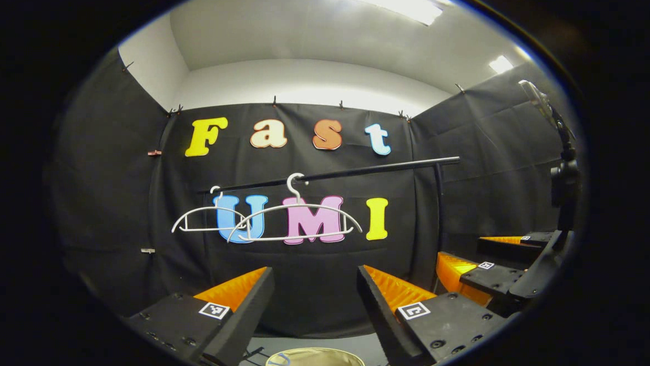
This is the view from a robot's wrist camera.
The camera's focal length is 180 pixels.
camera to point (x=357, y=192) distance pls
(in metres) Point (x=357, y=192) sits about 1.07 m away.
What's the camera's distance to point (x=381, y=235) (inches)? The depth is 41 in.
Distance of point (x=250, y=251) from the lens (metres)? Roughly 0.85 m.
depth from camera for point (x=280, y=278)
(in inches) It's roughly 34 in from the lens.
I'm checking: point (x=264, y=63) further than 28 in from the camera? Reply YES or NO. YES
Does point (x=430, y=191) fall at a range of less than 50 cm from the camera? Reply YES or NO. NO
